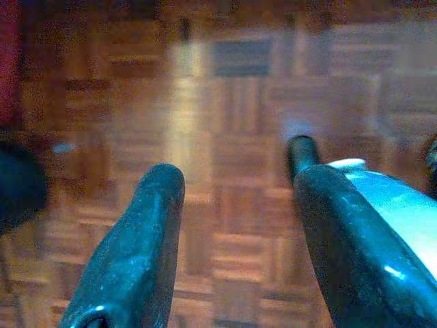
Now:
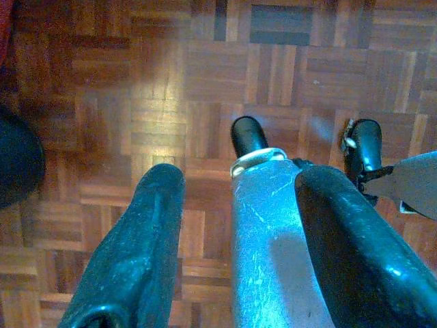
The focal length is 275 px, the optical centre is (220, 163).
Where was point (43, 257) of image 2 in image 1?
[51, 268]
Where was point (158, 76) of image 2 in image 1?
[135, 112]
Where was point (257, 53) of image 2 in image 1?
[222, 86]
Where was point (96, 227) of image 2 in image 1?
[93, 244]
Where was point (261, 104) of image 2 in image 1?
[229, 133]
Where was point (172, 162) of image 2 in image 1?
hidden
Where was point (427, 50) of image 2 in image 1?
[391, 73]
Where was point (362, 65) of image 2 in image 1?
[325, 91]
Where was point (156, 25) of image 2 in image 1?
[131, 67]
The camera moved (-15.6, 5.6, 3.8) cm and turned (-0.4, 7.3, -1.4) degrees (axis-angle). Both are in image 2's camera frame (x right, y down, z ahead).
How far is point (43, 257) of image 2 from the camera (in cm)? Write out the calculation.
In image 1: (51, 268)
Lens distortion: small
Corrected for the turn = (51, 268) rotated by (0.4, -7.3, 1.4) degrees = (-4, 271)
Disparity in x = -4 - 43 = -47 px
Pixels from centre = -4 - 220 = -224 px
Depth = (focal length * move right - pixels from centre * move ahead) / disparity = (275 * (-15.6) - (-224) * 3.8) / (-47) = (-4290 - (-851.2)) / (-47) = -3438.8 / (-47) = 73.2 cm
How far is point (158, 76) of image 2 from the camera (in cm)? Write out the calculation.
In image 1: (135, 112)
Lens distortion: small
Corrected for the turn = (135, 112) rotated by (0.4, -7.3, 1.4) degrees = (96, 105)
Disparity in x = 96 - 158 = -62 px
Pixels from centre = 96 - 220 = -124 px
Depth = (focal length * move right - pixels from centre * move ahead) / disparity = (275 * (-15.6) - (-124) * 3.8) / (-62) = (-4290 - (-471.2)) / (-62) = -3818.8 / (-62) = 61.6 cm
